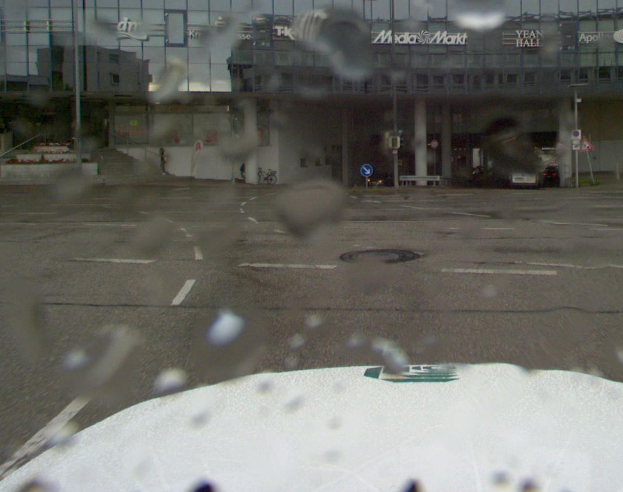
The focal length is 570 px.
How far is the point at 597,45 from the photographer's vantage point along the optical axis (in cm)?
3187

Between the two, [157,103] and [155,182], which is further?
[157,103]

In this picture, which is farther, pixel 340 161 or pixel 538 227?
pixel 340 161

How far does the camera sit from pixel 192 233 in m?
12.5

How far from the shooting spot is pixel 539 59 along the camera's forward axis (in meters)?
32.8

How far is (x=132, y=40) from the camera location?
3200 centimetres

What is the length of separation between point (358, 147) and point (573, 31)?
77.2ft

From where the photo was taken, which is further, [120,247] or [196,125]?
[196,125]

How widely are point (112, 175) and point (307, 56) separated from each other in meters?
13.3

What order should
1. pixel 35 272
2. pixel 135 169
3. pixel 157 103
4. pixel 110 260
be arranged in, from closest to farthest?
1. pixel 35 272
2. pixel 110 260
3. pixel 135 169
4. pixel 157 103

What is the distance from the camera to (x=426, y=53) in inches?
1324

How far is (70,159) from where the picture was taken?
1345 inches

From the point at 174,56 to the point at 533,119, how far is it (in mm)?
26859

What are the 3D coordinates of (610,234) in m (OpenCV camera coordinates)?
(5.32, -0.15, 9.45)

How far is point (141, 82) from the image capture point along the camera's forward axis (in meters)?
31.9

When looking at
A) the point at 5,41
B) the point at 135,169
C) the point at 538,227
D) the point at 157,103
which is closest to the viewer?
the point at 538,227

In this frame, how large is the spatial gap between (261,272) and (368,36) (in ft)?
95.2

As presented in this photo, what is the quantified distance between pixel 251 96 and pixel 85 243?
1030 inches

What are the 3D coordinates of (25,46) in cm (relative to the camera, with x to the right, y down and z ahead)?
(-1531, -1083, 3230)

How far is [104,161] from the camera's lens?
3603 centimetres

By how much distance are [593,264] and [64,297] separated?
646 cm

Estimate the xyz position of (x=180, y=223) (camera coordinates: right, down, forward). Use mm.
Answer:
(-3056, -597, 14539)

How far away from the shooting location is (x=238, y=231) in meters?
12.4
